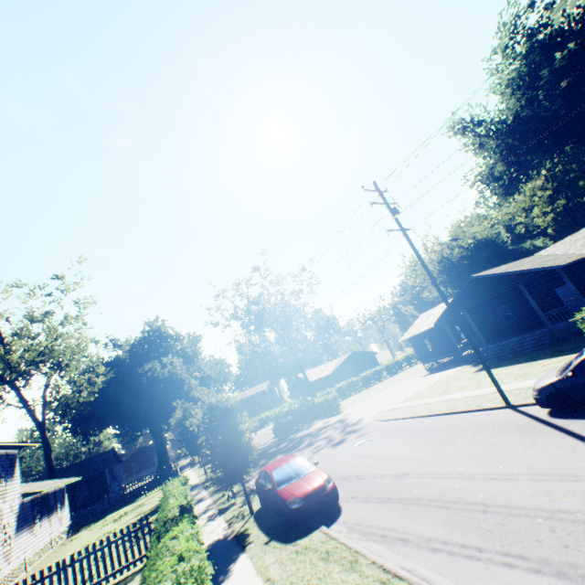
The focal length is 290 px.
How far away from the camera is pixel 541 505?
5.80 meters

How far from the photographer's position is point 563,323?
1959cm

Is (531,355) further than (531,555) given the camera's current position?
Yes

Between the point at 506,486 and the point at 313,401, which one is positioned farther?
the point at 313,401

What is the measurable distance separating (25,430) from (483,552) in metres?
107

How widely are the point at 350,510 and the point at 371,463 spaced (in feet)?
11.7

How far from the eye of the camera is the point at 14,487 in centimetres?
2069

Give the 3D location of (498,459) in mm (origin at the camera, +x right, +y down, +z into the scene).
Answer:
(5808, 4701, 8242)

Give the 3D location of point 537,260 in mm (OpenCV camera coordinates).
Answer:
(20242, -2676, 24125)

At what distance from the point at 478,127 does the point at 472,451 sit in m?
49.2

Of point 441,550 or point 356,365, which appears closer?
point 441,550

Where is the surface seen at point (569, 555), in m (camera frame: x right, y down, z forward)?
(4.31, 4.09, 4.55)

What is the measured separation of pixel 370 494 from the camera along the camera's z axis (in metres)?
9.53

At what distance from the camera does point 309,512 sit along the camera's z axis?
902 cm

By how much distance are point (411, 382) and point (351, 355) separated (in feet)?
90.0

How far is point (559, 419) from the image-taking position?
9062mm

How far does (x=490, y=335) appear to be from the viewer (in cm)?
2903

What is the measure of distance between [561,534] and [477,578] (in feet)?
5.38

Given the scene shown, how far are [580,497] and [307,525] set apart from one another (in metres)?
6.91

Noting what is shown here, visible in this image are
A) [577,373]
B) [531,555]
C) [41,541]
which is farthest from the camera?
[41,541]

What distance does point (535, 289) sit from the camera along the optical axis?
2492 centimetres

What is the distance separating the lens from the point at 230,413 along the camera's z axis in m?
13.1

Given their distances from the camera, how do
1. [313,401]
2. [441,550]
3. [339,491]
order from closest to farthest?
[441,550] → [339,491] → [313,401]
